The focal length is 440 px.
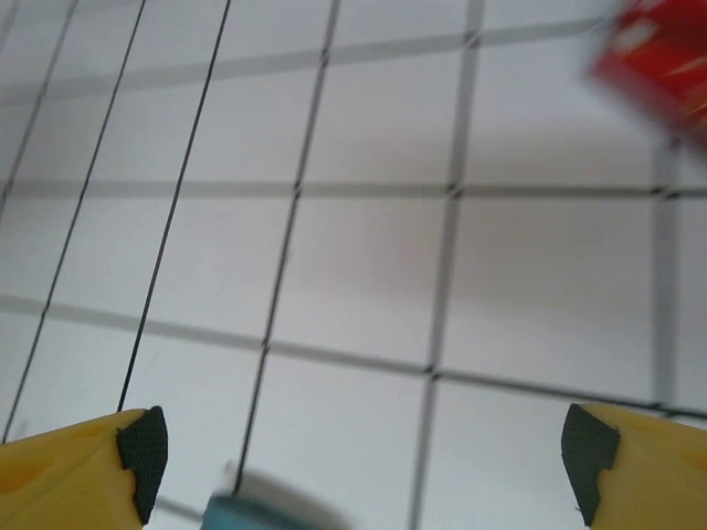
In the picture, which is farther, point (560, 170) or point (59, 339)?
point (59, 339)

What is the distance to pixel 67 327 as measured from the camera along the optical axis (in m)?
0.32

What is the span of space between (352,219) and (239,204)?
8.4cm

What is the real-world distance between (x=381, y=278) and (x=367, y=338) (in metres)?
0.03

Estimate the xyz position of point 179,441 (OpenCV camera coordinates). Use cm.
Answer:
(-10.5, 10.4, 26.2)

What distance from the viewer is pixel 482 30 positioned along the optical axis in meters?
0.26

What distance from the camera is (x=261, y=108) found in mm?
309

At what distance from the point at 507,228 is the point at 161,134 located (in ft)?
0.88

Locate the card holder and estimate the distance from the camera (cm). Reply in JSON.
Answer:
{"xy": [265, 513], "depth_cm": 22.4}

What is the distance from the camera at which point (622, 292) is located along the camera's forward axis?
0.661 feet

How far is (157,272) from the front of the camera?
30.3 cm

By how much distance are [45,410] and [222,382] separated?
0.15 m

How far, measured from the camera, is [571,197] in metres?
0.22

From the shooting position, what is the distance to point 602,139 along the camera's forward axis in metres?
0.22

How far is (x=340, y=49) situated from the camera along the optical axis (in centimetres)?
29.8

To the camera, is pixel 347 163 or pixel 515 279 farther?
pixel 347 163

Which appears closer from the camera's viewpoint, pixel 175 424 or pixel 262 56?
pixel 175 424

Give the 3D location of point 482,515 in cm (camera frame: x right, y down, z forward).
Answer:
(5.9, 11.2, 19.7)
